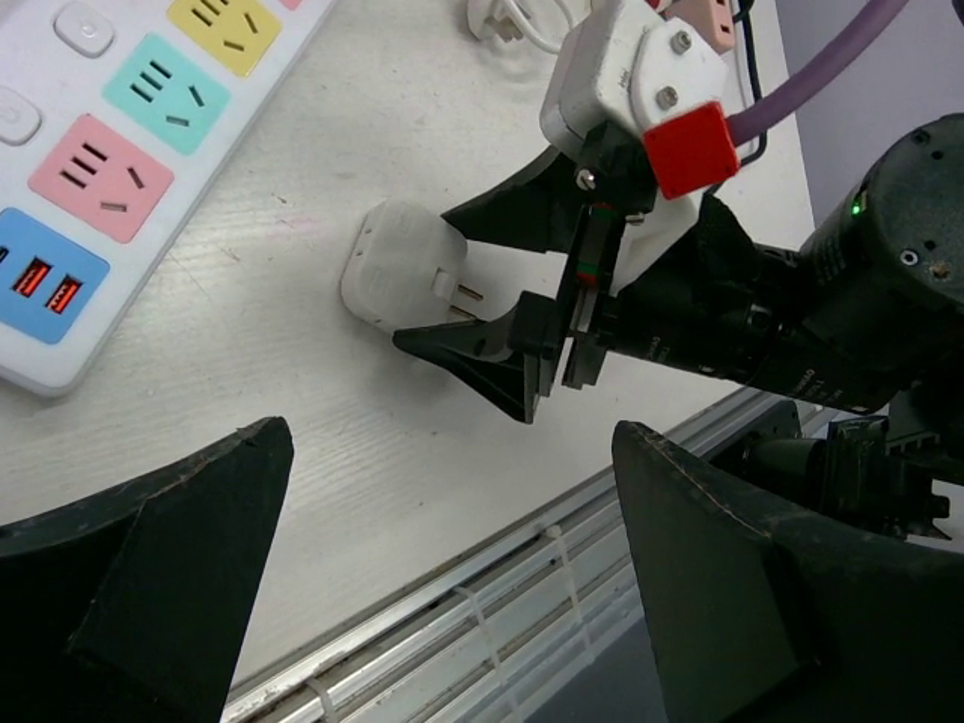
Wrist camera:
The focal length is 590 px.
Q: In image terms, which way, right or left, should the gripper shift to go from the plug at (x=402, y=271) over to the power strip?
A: left
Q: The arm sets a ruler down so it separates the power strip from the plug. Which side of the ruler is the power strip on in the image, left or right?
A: left
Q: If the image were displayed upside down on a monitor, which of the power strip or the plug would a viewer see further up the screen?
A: the plug
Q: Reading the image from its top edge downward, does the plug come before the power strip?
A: no
